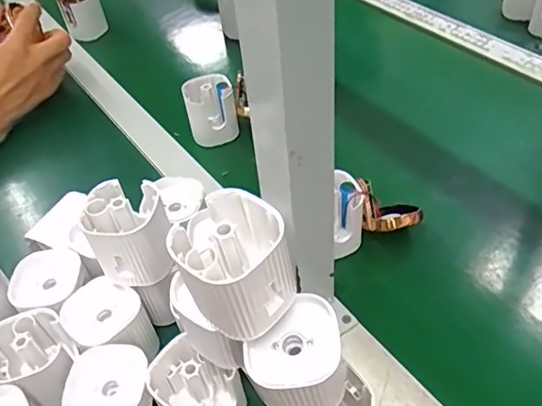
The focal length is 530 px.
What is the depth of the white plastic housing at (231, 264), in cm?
29.0
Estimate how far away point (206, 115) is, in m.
0.589
